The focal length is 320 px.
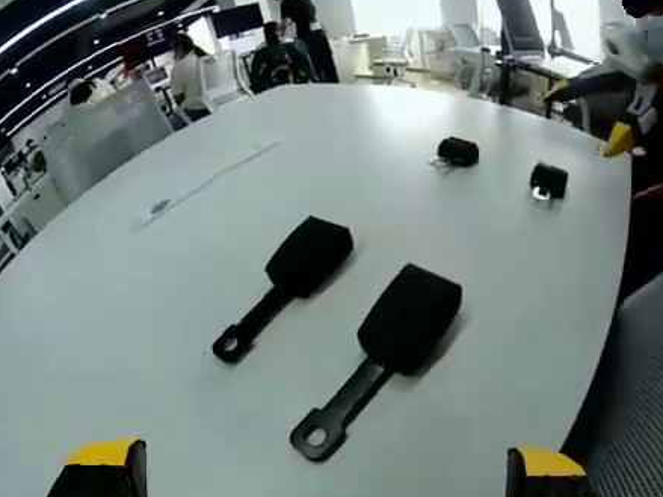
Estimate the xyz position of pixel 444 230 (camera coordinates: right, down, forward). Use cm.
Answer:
(11.5, -2.1, 31.3)

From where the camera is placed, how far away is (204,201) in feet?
1.527

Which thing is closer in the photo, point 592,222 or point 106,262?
point 592,222

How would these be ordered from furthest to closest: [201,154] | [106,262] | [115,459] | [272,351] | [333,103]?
[333,103] → [201,154] → [106,262] → [272,351] → [115,459]

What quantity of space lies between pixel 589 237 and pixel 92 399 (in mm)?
554

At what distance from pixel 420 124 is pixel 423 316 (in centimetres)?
44.5

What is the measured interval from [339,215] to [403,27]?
13.045 ft

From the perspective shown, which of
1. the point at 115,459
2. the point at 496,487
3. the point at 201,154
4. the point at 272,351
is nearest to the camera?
the point at 115,459

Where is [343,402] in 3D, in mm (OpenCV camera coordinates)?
(9, 103, 197)

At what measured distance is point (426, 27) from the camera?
297.0 centimetres

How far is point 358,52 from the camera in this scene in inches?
132.05

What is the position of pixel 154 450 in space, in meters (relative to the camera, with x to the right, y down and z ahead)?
(-0.141, 0.155, 0.186)

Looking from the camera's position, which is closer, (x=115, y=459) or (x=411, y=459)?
(x=115, y=459)

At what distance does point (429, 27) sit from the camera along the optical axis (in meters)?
2.956

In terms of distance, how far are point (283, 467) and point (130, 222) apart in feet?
1.625

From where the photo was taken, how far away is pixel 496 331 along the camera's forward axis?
0.217m

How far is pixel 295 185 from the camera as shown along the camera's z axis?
43.7cm

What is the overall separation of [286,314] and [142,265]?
0.801ft

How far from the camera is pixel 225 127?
78.3 cm

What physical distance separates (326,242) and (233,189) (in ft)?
0.826

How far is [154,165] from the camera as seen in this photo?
0.713 meters

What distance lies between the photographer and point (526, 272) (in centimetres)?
25.3

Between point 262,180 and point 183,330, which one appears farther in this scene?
point 262,180
